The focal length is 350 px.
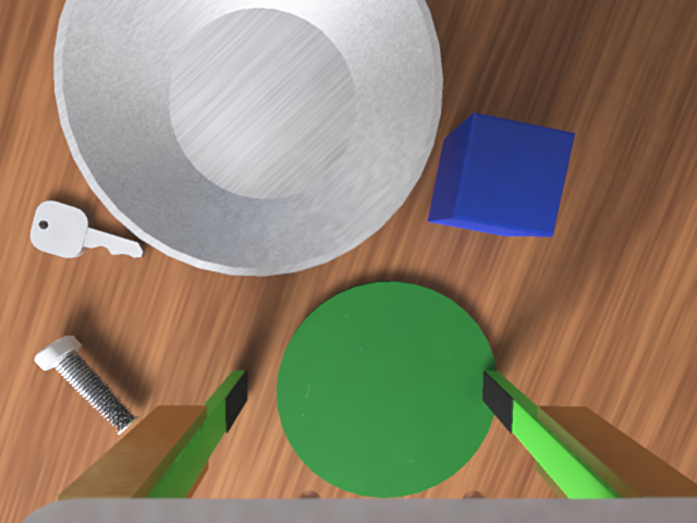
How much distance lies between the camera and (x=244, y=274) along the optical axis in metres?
0.138

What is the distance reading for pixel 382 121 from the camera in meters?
0.150

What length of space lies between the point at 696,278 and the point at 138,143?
262 mm

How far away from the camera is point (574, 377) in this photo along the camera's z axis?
0.173m

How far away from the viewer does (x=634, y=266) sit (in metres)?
0.170

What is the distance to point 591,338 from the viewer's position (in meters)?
0.172

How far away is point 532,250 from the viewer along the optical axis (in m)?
0.167

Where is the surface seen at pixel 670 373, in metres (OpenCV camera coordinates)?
(0.158, 0.055, 0.175)

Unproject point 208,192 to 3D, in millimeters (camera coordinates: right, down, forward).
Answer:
(-60, -30, 153)

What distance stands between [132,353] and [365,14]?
0.179 meters

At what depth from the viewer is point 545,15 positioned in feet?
0.523

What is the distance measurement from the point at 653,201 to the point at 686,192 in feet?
0.053

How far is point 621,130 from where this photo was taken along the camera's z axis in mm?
165

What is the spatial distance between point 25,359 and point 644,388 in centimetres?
29.4
